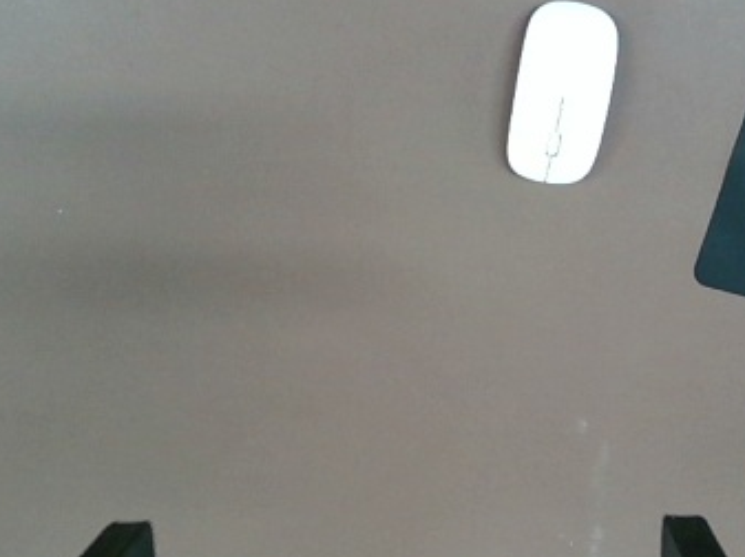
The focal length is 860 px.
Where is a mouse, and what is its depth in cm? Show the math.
Pixel: (571, 36)
Edges: (548, 181), (578, 3)
Size in pixels = √((578 - 548)² + (181 - 3)²) = 181 px
Actual size ≈ 11.1 cm
Depth = focal length × actual size / size in pixels = 860 × 11.1 / 181 = 52.7 cm
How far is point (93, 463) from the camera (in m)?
0.602
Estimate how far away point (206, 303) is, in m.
0.574
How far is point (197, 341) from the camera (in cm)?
58.0
